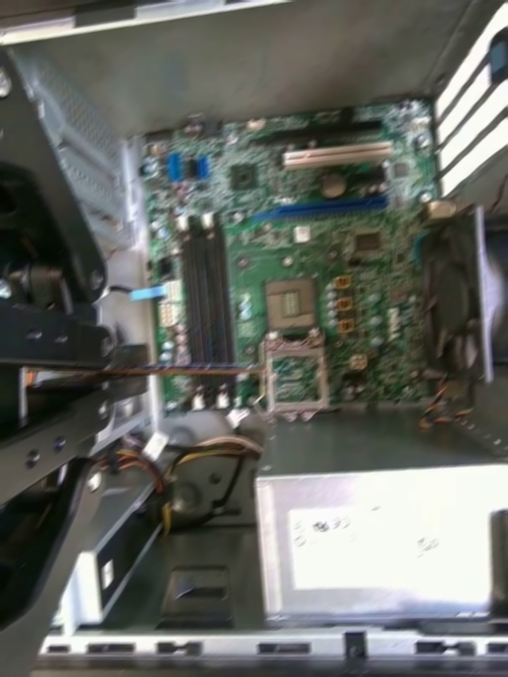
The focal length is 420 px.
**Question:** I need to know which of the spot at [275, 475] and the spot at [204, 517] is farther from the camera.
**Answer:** The spot at [204, 517].

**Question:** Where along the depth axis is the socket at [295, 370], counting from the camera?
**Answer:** 35.7 cm.

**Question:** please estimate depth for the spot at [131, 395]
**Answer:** 15.0 cm.

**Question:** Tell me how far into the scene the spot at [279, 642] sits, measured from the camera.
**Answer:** 21.1 cm.

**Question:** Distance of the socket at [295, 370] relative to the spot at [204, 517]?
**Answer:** 15.8 cm.

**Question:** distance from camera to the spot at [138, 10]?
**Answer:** 20.5 cm.

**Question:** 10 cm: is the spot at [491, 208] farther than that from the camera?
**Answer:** Yes.

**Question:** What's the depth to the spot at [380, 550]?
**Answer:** 21.4 cm.

